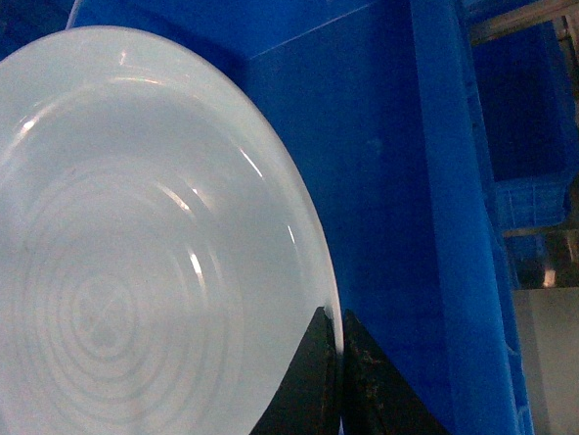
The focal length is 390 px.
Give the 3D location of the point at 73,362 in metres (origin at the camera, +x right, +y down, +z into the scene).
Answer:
(-0.077, 0.052, 0.140)

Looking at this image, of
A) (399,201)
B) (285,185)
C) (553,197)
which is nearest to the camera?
(285,185)

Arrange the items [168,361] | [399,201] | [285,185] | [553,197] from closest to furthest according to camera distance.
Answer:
1. [285,185]
2. [168,361]
3. [399,201]
4. [553,197]

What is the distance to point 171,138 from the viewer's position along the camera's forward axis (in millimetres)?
127

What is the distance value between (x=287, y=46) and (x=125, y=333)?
1.331ft

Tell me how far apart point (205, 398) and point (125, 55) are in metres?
0.109

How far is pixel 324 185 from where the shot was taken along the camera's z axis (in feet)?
1.233

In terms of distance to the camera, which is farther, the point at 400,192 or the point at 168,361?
the point at 400,192

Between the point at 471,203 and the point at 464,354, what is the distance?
4.6 centimetres

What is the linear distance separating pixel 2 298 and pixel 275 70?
0.376 m

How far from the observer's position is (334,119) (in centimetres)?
39.5

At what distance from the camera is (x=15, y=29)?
616 millimetres

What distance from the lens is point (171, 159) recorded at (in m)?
0.128

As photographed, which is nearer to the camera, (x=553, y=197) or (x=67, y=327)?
(x=67, y=327)

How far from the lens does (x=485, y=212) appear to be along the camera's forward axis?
0.123 metres

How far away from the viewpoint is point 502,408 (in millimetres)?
100

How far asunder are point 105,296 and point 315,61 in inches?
14.34

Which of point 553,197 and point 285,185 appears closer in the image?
point 285,185

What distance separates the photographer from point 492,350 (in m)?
0.106

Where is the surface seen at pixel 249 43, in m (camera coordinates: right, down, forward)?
(-0.046, -0.203, 0.465)

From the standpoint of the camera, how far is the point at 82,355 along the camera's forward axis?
0.139m

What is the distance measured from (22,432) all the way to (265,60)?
0.425 m

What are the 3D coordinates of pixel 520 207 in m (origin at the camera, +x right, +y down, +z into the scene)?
(0.315, -0.014, 0.526)
